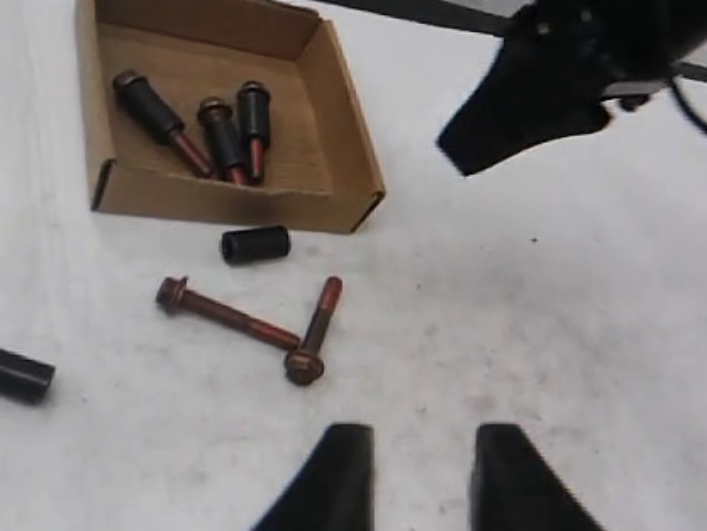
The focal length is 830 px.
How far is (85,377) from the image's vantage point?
0.376m

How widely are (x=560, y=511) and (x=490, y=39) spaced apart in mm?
662

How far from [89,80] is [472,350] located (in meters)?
0.254

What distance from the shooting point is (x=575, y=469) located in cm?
46.2

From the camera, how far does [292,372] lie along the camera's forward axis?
16.15 inches

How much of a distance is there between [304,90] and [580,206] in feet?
0.733

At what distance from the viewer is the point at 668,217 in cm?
66.0

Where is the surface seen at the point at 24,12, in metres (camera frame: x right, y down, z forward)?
(-0.185, -0.143, 0.492)

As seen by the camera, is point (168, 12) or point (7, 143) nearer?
point (7, 143)

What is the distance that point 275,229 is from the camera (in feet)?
1.483

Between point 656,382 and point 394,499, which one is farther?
point 656,382

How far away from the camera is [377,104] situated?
58.2 cm

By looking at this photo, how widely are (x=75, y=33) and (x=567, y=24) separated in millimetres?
304

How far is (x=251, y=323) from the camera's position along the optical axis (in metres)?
0.418

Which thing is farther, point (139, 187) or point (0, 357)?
point (139, 187)

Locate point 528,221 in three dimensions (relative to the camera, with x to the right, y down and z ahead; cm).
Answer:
(12.2, -3.1, 57.8)

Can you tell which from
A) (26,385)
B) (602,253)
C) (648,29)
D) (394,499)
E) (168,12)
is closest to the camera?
(648,29)

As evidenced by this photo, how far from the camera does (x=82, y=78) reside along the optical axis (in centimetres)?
46.5

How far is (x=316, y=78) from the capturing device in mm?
545

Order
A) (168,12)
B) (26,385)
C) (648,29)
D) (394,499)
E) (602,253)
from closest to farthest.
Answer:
(648,29)
(26,385)
(394,499)
(168,12)
(602,253)

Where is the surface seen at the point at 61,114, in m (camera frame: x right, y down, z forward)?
(-0.154, -0.080, 0.458)

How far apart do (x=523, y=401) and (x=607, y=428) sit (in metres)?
0.060

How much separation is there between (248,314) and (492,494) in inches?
13.52
